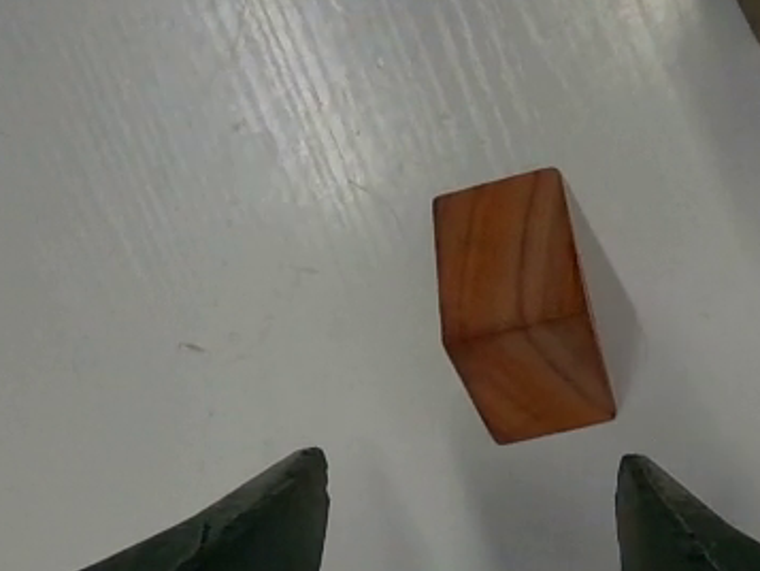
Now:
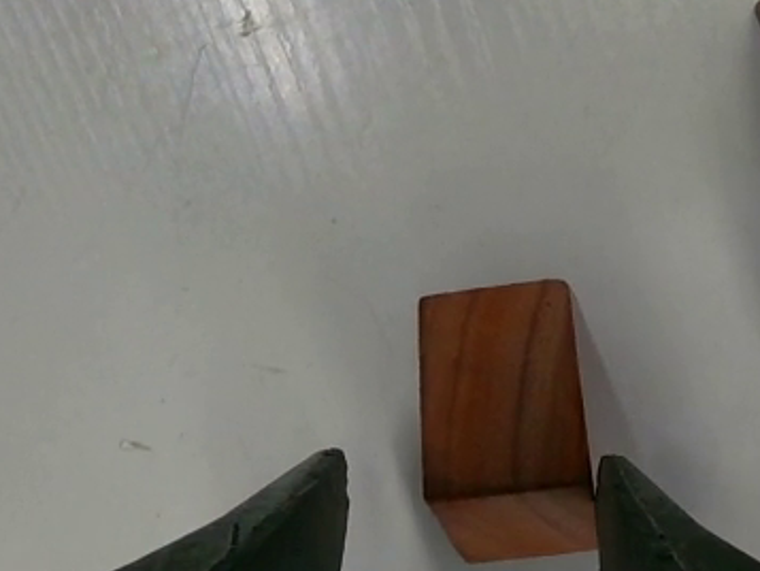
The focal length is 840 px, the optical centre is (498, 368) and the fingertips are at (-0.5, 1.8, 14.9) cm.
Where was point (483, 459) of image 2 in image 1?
[492, 305]
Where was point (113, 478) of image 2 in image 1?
[172, 381]
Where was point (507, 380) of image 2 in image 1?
[510, 246]
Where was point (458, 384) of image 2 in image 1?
[468, 256]
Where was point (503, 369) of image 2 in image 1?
[506, 239]
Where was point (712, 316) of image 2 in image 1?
[689, 195]
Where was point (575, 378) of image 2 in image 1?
[569, 237]
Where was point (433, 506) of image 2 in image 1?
[453, 355]
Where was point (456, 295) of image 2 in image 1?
[464, 191]
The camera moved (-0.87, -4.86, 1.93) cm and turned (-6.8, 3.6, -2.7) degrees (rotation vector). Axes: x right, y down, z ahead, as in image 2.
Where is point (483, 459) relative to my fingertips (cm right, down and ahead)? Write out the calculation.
In image 1: (492, 305)
Lens distortion: small
Without the rotation = (492, 305) rotated by (6.8, -3.6, 2.7) degrees = (444, 202)
Shift in y = 202 - 459 = -257 px
Pixels from centre = 202 - 368 = -166 px
Depth = (focal length * move down - pixels from centre * move ahead) / shift = (840 * (-4.86) - (-166) * 1.93) / (-257) = (-4082.4 - (-320.38)) / (-257) = -3762.02 / (-257) = 14.6 cm
Right of the camera = (x - centre x) * depth / focal length = (483 - 498) * 14.6 / 840 = -0.3 cm
Down from the camera = (y - centre y) * depth / focal length = (459 - 368) * 14.6 / 840 = 1.6 cm
From the fingertips = (right, down, depth) - fingertips = (-0.3, 1.6, 14.6) - (-0.5, 1.8, 14.9) = (0.2, -0.2, -0.3) cm
Would the fingertips close on that exact spot? yes
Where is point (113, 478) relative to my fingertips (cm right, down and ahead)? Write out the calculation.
In image 1: (172, 381)
Lens distortion: small
Without the rotation = (172, 381) rotated by (6.8, -3.6, 2.7) degrees = (109, 263)
Shift in y = 263 - 478 = -215 px
Pixels from centre = 263 - 368 = -105 px
Depth = (focal length * move down - pixels from centre * move ahead) / shift = (840 * (-4.86) - (-105) * 1.93) / (-215) = (-4082.4 - (-202.65)) / (-215) = -3879.75 / (-215) = 18.0 cm
Right of the camera = (x - centre x) * depth / focal length = (113 - 498) * 18.0 / 840 = -8.2 cm
Down from the camera = (y - centre y) * depth / focal length = (478 - 368) * 18.0 / 840 = 2.4 cm
From the fingertips = (right, down, depth) - fingertips = (-8.2, 2.4, 18.0) - (-0.5, 1.8, 14.9) = (-7.7, 0.6, 3.1) cm
Would the fingertips close on that exact spot? no
